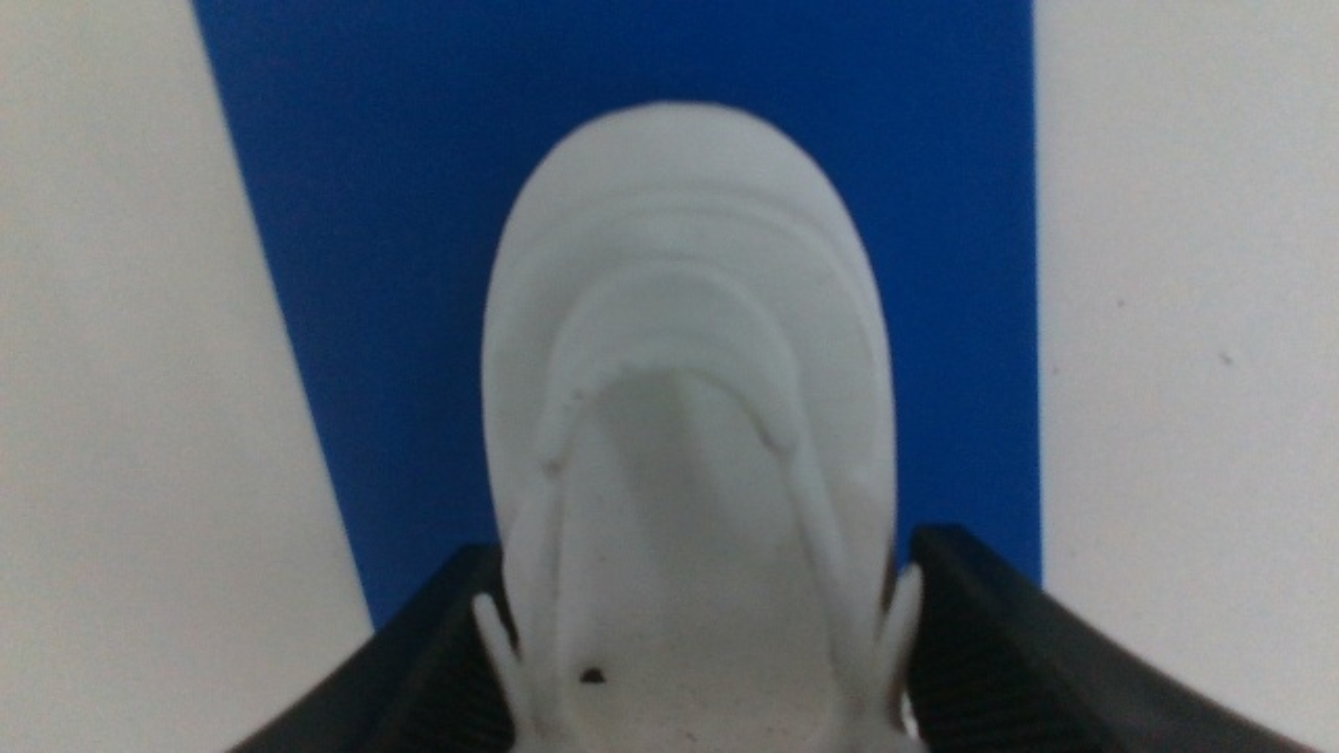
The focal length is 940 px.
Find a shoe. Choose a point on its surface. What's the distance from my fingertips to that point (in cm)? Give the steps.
Where the fingertips would meet: pixel (709, 608), depth ≈ 11.9 cm
Shoe: pixel (691, 383), depth ≈ 11.3 cm
Ahead = object depth − fingertip depth = 11.3 − 11.9 = -0.6 cm
Right of the fingertips ≈ -0.2 cm
Down from the fingertips ≈ -2.8 cm
Total distance = √(ahead² + right² + down²) = √((-0.6)² + (-0.2)² + (-2.8)²) = 2.9 cm
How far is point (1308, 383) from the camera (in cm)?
13.7
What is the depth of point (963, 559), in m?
0.10
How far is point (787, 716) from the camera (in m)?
0.11
